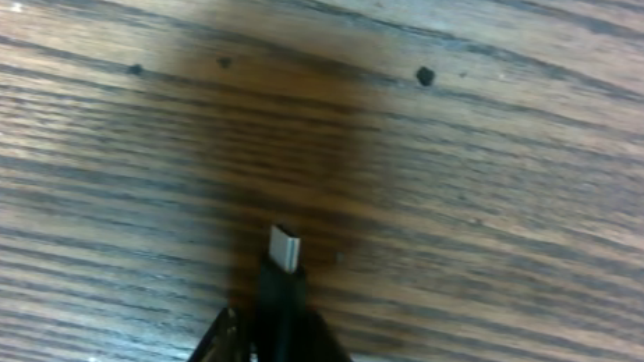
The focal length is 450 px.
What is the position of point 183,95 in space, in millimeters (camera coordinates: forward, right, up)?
(86, -27, 17)

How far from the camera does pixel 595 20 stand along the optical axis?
8.7 cm

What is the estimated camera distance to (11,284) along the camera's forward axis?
0.309ft

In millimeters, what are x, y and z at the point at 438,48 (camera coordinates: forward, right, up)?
(87, 22, 25)

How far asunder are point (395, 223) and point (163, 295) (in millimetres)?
52

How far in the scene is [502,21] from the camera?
86 mm

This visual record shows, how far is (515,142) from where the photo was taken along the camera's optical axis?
92mm

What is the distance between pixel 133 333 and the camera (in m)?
0.098

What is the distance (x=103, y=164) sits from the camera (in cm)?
8.9

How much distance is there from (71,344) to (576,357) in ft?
0.365

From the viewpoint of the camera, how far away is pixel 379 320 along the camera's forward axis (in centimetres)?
10.0

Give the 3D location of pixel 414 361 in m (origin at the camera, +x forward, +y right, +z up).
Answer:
(0.102, 0.020, -0.039)

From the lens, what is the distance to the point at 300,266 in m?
0.095

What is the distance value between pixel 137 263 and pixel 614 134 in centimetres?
10.0

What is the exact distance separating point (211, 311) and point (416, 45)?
6.9cm

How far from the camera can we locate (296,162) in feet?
0.298

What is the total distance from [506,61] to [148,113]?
0.070m

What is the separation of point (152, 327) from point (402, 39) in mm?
80
